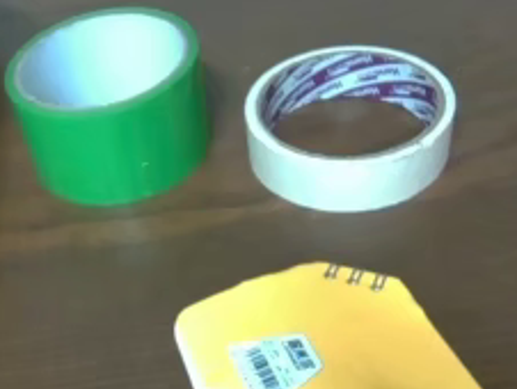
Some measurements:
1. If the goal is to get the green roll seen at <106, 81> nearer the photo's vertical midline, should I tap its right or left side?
Left
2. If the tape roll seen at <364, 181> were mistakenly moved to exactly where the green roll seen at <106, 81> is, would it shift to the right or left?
Left
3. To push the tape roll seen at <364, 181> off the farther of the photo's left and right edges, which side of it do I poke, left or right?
Right
